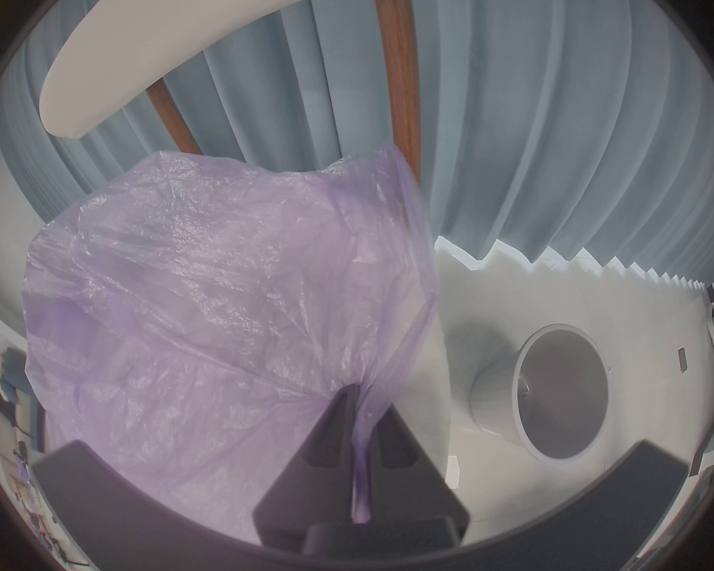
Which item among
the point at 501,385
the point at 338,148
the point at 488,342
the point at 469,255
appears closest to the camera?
the point at 501,385

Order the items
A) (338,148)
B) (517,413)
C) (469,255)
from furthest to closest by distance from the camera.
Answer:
(469,255) → (338,148) → (517,413)

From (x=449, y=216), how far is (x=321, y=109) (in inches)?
17.58

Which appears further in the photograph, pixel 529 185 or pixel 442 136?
pixel 529 185

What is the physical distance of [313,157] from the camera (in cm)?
37.9

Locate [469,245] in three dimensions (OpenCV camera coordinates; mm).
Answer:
(341, -121, 567)

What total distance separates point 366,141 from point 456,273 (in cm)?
45.9

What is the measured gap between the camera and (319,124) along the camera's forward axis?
0.311 m

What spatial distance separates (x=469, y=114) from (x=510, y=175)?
0.525 ft

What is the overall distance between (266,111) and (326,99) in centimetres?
12.9

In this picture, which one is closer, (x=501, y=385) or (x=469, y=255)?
(x=501, y=385)

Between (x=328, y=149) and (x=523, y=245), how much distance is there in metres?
0.625

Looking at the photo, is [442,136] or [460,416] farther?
[460,416]

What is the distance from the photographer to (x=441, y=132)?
0.286 meters

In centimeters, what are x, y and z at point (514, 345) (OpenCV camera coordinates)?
(43.3, 16.7, 46.8)

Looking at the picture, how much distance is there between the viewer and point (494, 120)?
293 mm

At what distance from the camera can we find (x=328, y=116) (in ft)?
0.984

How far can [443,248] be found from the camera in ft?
2.137

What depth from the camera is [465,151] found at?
39.2 cm

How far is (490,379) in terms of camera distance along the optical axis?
0.328m

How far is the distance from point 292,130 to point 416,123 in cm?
30.7

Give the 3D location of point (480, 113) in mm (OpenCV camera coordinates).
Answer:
(258, -357, 305)

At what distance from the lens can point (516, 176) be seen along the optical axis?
1.100 ft
